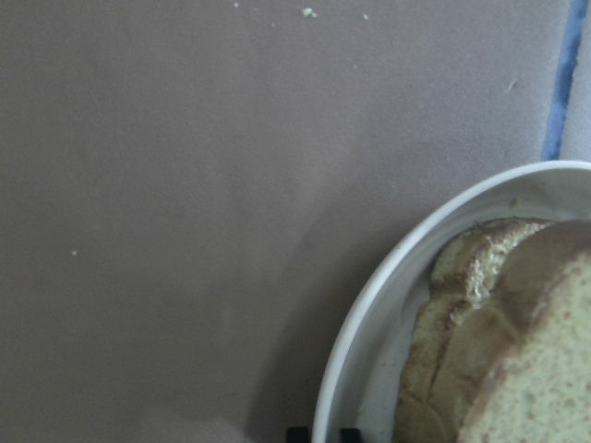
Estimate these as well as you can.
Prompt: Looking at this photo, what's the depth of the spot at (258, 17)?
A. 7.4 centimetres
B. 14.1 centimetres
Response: B.

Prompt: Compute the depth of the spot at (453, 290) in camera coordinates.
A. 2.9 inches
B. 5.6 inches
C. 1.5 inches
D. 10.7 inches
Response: B.

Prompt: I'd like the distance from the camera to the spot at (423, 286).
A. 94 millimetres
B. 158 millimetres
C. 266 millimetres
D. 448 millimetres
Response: B.

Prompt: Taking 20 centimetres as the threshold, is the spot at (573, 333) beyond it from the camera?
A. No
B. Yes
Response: A.

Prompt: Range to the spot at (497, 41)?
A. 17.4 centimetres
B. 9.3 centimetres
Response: A.

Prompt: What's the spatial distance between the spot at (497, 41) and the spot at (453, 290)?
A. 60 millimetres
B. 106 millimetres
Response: B.

